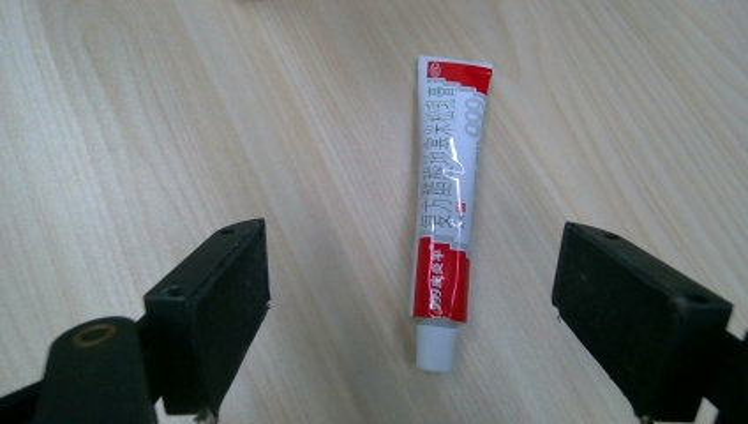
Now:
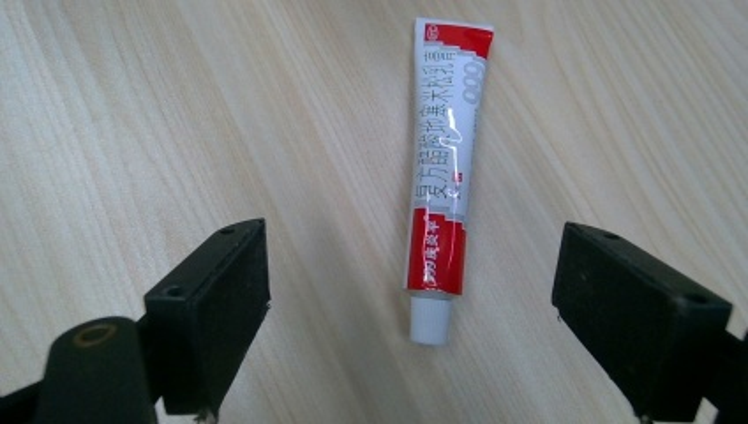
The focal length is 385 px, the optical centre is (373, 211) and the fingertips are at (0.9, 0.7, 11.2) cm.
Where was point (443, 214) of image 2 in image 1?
[448, 243]
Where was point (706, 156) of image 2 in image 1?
[697, 186]
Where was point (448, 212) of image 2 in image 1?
[453, 242]
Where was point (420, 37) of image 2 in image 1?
[423, 74]
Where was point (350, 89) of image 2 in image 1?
[357, 122]
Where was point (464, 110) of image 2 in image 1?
[466, 143]
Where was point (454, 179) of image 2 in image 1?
[457, 209]
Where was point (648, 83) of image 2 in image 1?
[639, 117]
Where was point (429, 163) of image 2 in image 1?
[433, 194]
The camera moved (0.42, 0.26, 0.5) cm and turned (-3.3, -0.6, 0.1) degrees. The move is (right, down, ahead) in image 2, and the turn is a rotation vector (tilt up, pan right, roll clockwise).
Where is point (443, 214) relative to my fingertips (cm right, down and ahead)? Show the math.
Same point in image 1: (448, 243)
Lens distortion: small
With the camera's turn undone = (448, 243) rotated by (3.3, 0.6, -0.1) degrees = (452, 221)
Parallax in x = 452 - 443 = 9 px, too small to triangulate
Estimated depth ~ 13.8 cm
Right of the camera = (x - centre x) * depth / focal length = (443 - 373) * 13.8 / 385 = 2.5 cm
Down from the camera = (y - centre y) * depth / focal length = (214 - 211) * 13.8 / 385 = 0.1 cm
Offset = (right, down, depth) - fingertips = (2.5, 0.1, 13.8) - (0.9, 0.7, 11.2) = (1.6, -0.6, 2.6) cm
Between the fingers? no
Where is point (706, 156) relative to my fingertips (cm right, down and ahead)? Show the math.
Same point in image 1: (697, 186)
Lens distortion: small
With the camera's turn undone = (697, 186) rotated by (3.3, 0.6, -0.1) degrees = (706, 163)
Parallax in y = 163 - 156 = 7 px, too small to triangulate
Estimated depth ~ 18.5 cm
Right of the camera ~ 16.2 cm
Down from the camera ~ -2.7 cm
Offset = (right, down, depth) - fingertips = (16.2, -2.7, 18.5) - (0.9, 0.7, 11.2) = (15.3, -3.4, 7.3) cm
Between the fingers? no
